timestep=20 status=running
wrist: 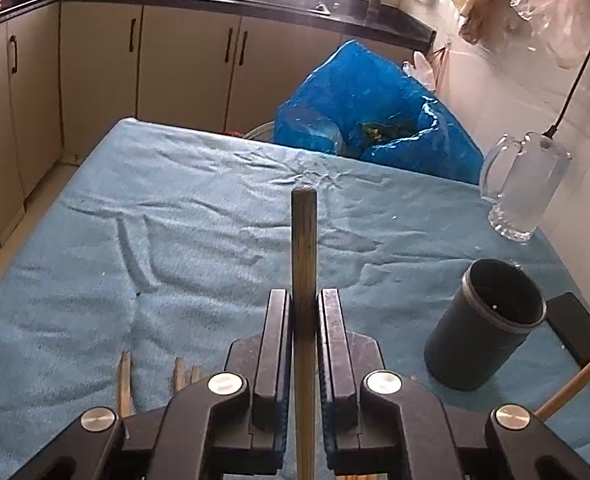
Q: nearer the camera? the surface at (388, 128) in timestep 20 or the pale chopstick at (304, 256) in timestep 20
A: the pale chopstick at (304, 256) in timestep 20
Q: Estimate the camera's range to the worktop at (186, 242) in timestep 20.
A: 42.8cm
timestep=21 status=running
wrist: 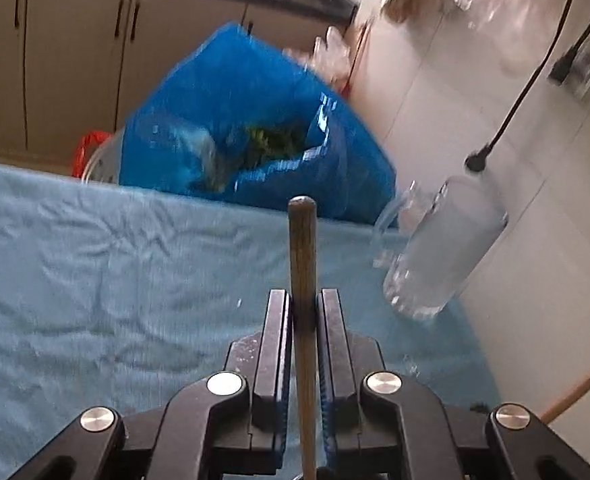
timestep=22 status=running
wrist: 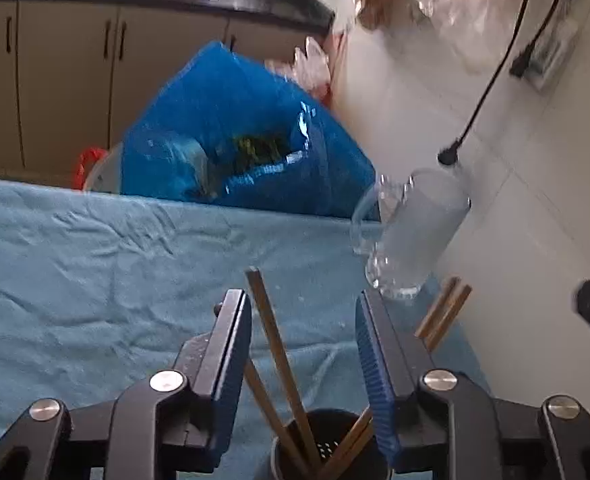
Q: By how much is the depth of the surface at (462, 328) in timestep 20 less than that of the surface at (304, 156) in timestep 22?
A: 29.9cm
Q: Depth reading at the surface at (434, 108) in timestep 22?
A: 75.1cm
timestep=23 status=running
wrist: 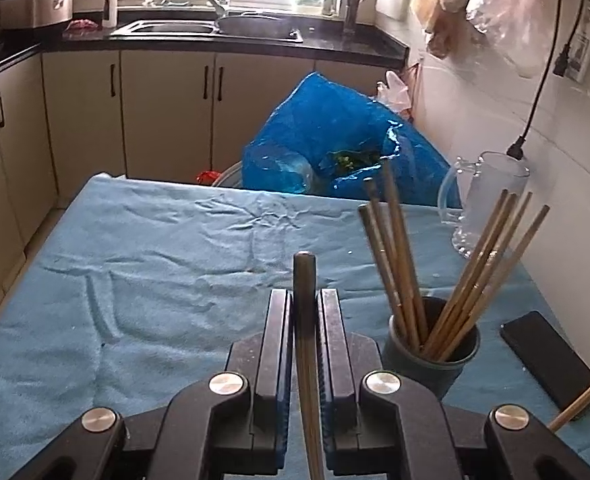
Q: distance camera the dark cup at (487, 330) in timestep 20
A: 30.1cm
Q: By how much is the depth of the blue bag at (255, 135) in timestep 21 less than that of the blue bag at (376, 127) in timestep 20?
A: 16.6cm
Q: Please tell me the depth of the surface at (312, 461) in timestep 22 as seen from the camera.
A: 27.0cm
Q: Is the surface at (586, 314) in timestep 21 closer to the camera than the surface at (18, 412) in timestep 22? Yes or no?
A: no
